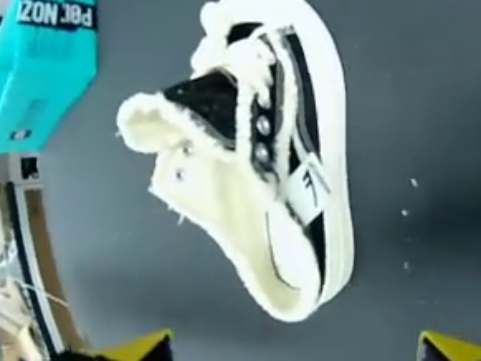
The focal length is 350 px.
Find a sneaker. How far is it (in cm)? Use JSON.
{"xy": [245, 138], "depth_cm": 18.1}
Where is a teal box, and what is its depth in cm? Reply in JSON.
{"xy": [43, 53], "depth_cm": 37.1}
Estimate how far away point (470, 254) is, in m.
0.217
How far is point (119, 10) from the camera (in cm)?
41.4
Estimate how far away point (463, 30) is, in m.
0.199
